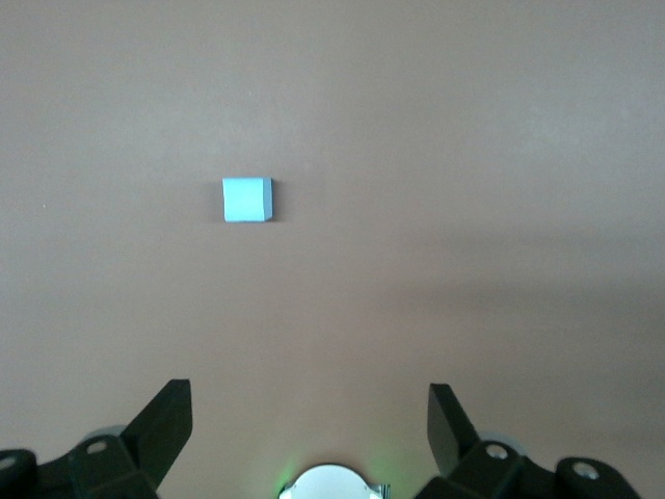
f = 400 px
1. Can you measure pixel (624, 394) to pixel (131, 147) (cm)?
approximately 89.5 centimetres
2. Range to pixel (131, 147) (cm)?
approximately 62.8 centimetres
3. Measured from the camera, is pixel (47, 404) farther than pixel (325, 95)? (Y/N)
Y
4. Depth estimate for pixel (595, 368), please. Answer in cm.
approximately 65.6 centimetres
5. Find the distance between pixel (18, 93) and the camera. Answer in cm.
approximately 62.0 centimetres
